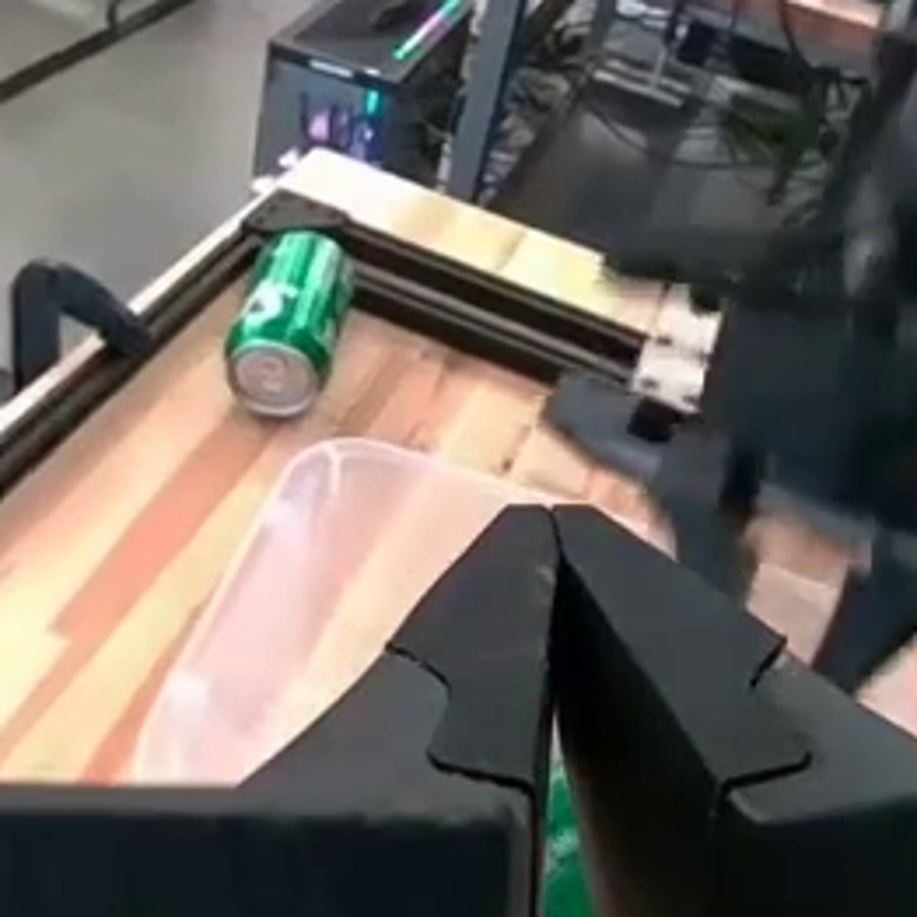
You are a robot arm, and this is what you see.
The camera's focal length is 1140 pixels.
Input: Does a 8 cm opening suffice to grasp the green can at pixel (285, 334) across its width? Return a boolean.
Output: true
